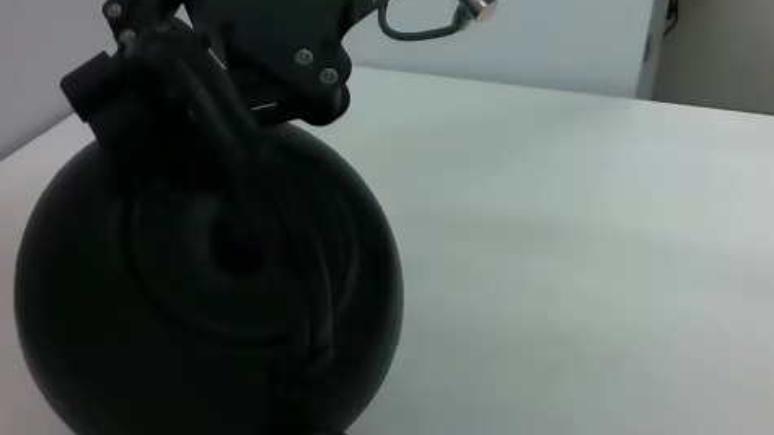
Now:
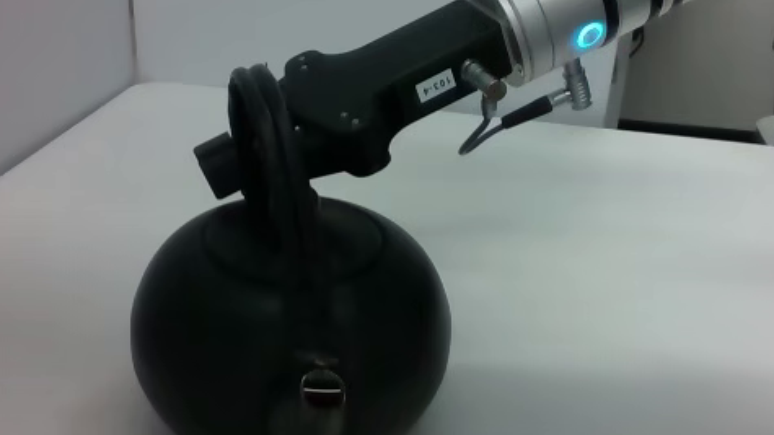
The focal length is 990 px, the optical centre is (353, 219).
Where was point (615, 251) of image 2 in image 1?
[638, 218]
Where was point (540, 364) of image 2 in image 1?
[560, 322]
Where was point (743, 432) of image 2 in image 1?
[758, 390]
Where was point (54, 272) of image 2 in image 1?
hidden
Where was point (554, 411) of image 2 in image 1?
[573, 366]
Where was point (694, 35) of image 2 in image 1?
[730, 16]
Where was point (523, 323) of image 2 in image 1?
[545, 283]
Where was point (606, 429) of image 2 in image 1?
[623, 384]
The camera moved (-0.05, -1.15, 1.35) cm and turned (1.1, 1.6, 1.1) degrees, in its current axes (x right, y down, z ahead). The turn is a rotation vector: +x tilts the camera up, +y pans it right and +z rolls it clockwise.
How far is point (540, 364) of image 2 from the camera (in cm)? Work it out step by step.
Match in image 1: (560, 322)
Lens distortion: small
Without the rotation = (560, 322) rotated by (-1.1, -1.6, -1.1) degrees = (534, 337)
Disparity in y = 337 − 364 = -27 px
Pixels from centre = 337 − 219 = 118 px
Depth = (focal length × move down − pixels from centre × move ahead) ÷ disparity = (990 × (-1.15) − 118 × 1.35) ÷ (-27) = (-1138.5 − 159.3) ÷ (-27) = -1297.8 ÷ (-27) = 48.1 cm
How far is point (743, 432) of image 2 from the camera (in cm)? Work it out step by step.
Match in image 1: (758, 390)
Lens distortion: small
Without the rotation = (758, 390) rotated by (-1.1, -1.6, -1.1) degrees = (731, 400)
Disparity in y = 400 − 432 = -32 px
Pixels from centre = 400 − 219 = 181 px
Depth = (focal length × move down − pixels from centre × move ahead) ÷ disparity = (990 × (-1.15) − 181 × 1.35) ÷ (-32) = (-1138.5 − 244.35) ÷ (-32) = -1382.85 ÷ (-32) = 43.2 cm
